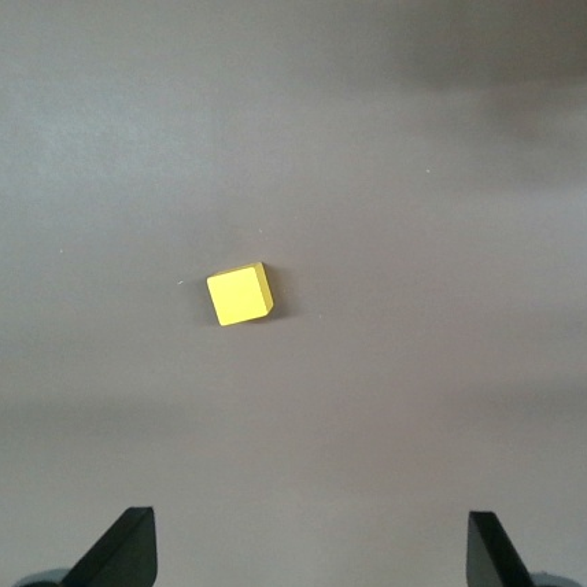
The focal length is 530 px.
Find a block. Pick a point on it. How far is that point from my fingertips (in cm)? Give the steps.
Where the fingertips would meet: at (316, 524), depth ≈ 16.4 cm
Block: at (242, 295), depth ≈ 51.6 cm
Ahead = object depth - fingertip depth = 51.6 - 16.4 = 35.2 cm
Right of the fingertips ≈ -9.6 cm
Down from the fingertips ≈ -9.4 cm
Distance = √(ahead² + right² + down²) = √(35.2² + (-9.6)² + (-9.4)²) = 37.7 cm
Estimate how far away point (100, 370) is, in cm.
59.2
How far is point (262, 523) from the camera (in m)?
0.634
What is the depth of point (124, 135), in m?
0.531
